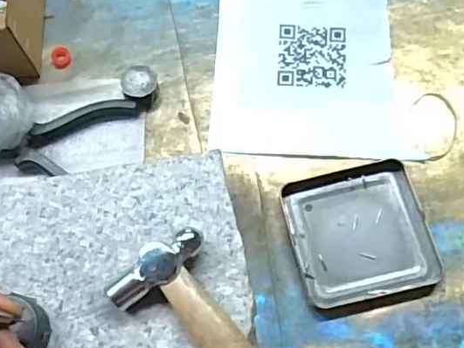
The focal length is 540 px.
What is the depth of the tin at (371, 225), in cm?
39.6
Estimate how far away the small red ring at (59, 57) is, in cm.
47.7
